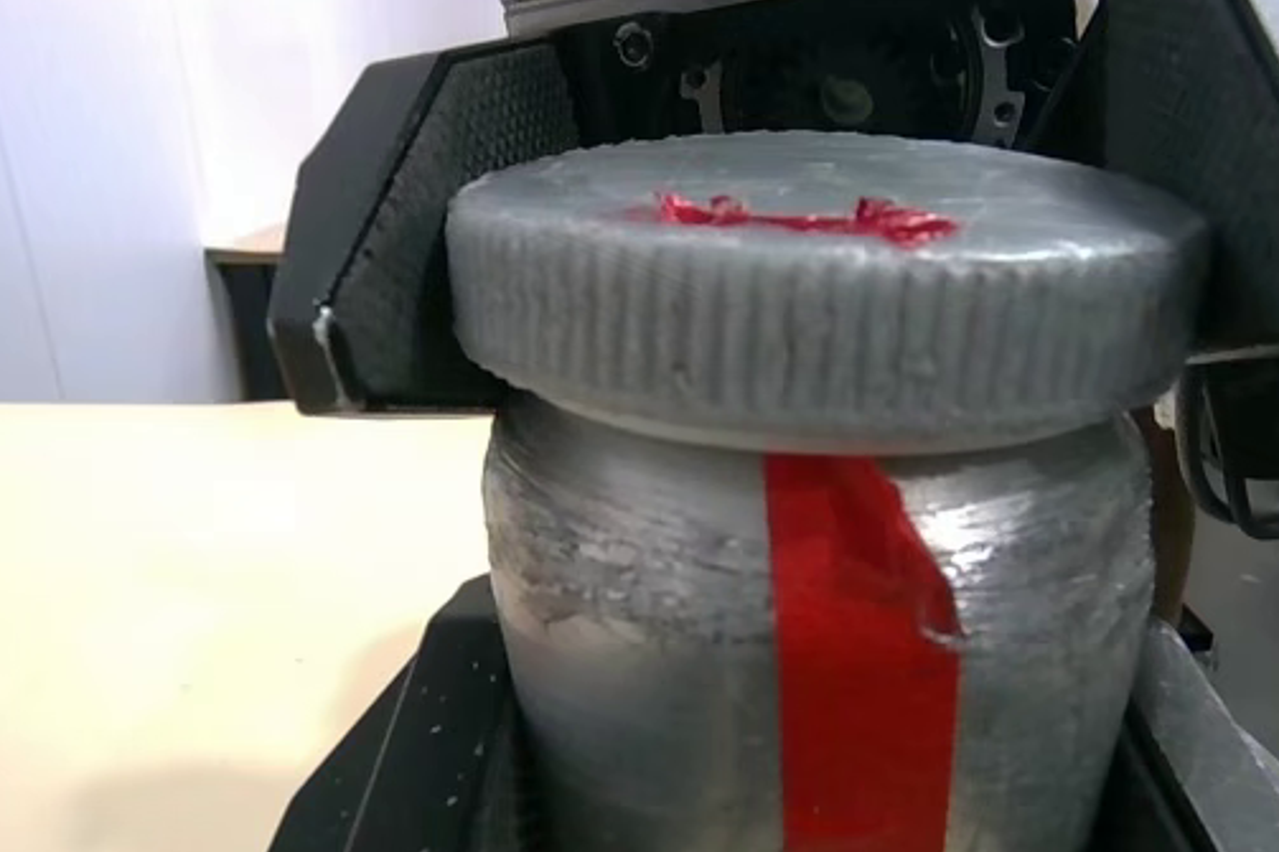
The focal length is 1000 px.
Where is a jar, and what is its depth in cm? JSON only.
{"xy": [817, 754], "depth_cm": 5.8}
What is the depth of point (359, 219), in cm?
6.2
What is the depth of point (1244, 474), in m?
0.270
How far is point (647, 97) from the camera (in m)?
0.105
